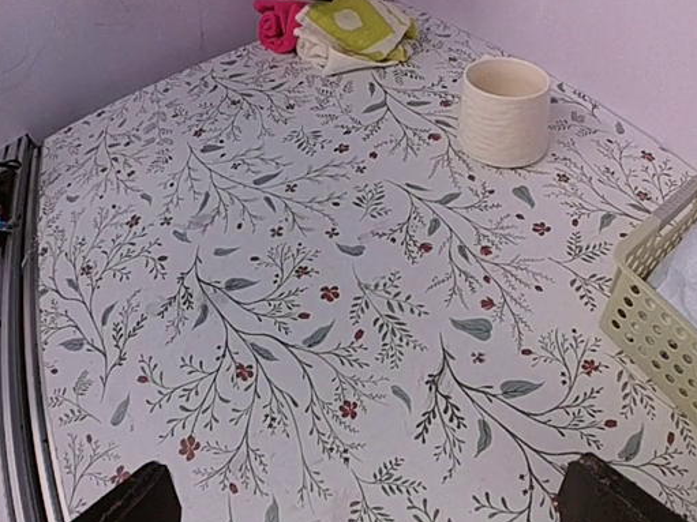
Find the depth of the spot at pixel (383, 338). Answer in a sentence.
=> The depth is 35.3 cm.
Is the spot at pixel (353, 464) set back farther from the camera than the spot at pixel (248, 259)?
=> no
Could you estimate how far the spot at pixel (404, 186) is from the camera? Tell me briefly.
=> 46.0 cm, roughly.
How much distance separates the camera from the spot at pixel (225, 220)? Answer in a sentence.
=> I'd say 46.3 cm.
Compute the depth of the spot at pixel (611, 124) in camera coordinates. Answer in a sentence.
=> Its depth is about 48.8 cm.
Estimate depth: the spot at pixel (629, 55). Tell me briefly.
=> Somewhere near 43.9 cm.
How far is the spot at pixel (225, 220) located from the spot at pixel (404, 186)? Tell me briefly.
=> Just about 18.4 cm.
